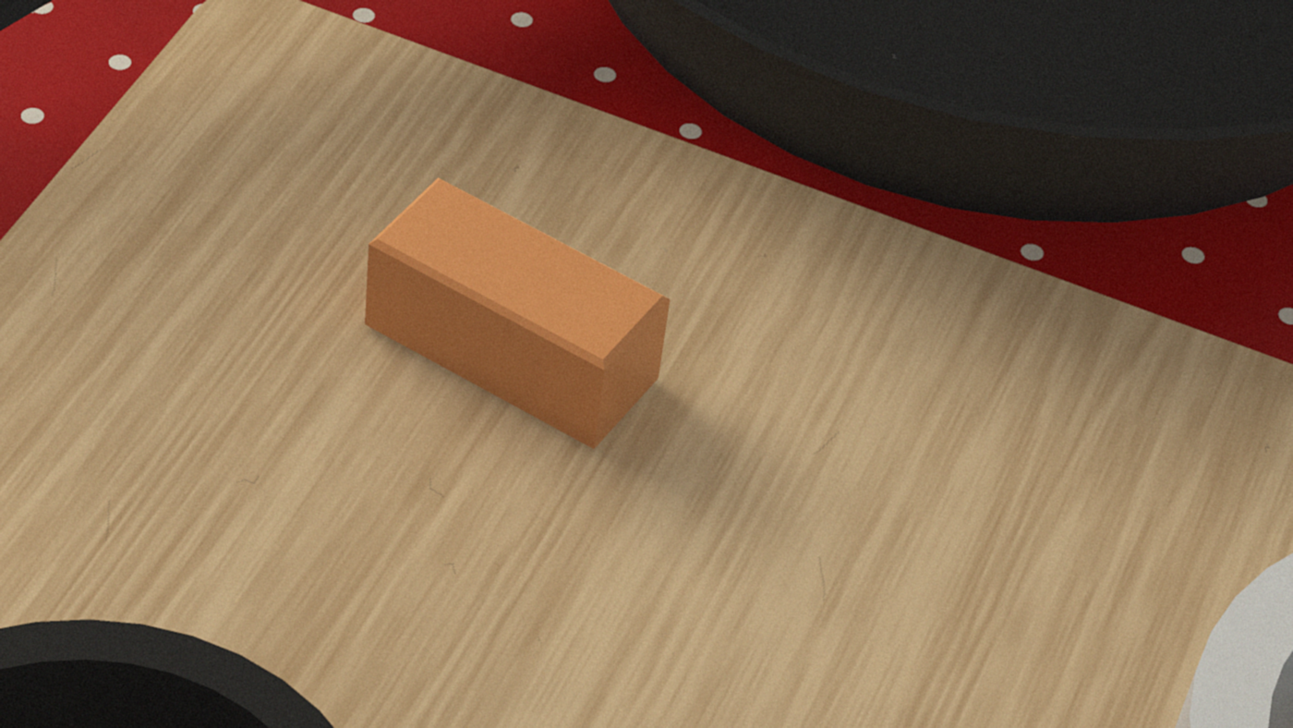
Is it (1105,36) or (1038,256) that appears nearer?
(1038,256)

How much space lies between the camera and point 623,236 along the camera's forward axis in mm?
616

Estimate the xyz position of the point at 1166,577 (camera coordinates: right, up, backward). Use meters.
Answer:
(0.093, -0.038, -0.570)

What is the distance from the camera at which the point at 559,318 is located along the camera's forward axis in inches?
22.31

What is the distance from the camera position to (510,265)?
1.885ft

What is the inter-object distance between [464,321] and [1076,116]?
0.483 ft

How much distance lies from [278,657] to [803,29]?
193 mm

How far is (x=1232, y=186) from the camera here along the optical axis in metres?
0.621

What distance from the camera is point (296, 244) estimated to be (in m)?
0.606

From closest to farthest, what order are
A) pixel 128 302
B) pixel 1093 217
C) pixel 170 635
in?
pixel 170 635 → pixel 128 302 → pixel 1093 217

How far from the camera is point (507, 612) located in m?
0.550

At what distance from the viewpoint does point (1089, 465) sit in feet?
1.926

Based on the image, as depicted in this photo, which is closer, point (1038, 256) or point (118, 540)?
point (118, 540)

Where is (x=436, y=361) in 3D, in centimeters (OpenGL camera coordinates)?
(-3.9, 0.0, -58.6)

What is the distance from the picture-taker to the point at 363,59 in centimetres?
64.3

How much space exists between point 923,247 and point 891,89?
0.047 meters

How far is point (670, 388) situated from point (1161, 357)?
96 mm
